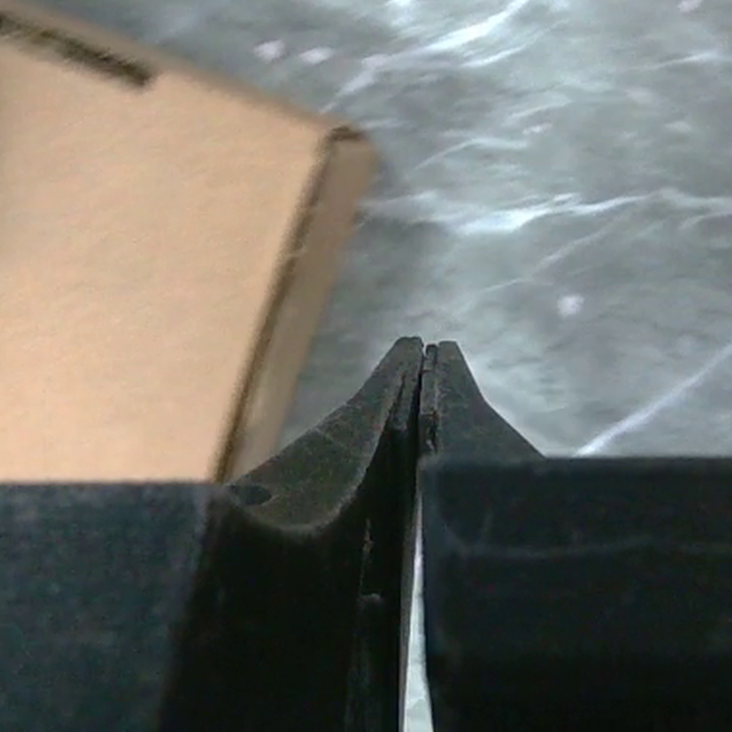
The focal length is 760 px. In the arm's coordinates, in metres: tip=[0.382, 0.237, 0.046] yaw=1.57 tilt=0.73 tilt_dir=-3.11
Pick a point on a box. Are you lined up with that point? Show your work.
Box: at (83, 241)
Spot straight below the gripper: (447, 310)
Offset right in the image ≈ -0.060 m
Offset up in the image ≈ 0.023 m
Image right, in the arm's axes = (cos(yaw), sin(yaw)) = (cos(1.57), sin(1.57)) = (0.001, 1.000)
Image up, in the arm's axes = (-sin(yaw), cos(yaw)) = (-1.000, 0.001)
Move = offset right × image right + offset up × image up = -0.060 × (0.001, 1.000) + 0.023 × (-1.000, 0.001) = (-0.023, -0.060) m
New position = tip + move = (0.382, 0.237) + (-0.023, -0.060) = (0.359, 0.177) m
Length of the move = √((-0.023)² + (-0.060)²) = 0.064 m
Lined up (within 0.02 m)? 0.064 ≥ 0.02, so no
